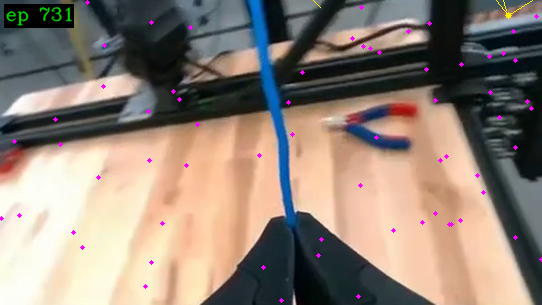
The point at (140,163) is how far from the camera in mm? It's roughly 508 mm from the lens.
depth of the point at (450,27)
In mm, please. Around 434 mm.
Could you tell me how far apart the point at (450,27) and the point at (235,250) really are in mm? Best guess: 331 mm.
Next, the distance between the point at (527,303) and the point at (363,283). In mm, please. Best guess: 292 mm.
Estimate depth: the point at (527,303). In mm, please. The depth is 285 mm.
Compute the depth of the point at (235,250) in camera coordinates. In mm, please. Depth: 376 mm.
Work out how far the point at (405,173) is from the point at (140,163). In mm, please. 328 mm
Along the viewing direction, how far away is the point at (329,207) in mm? Around 389 mm.
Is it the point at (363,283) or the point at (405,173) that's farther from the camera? The point at (405,173), by depth.
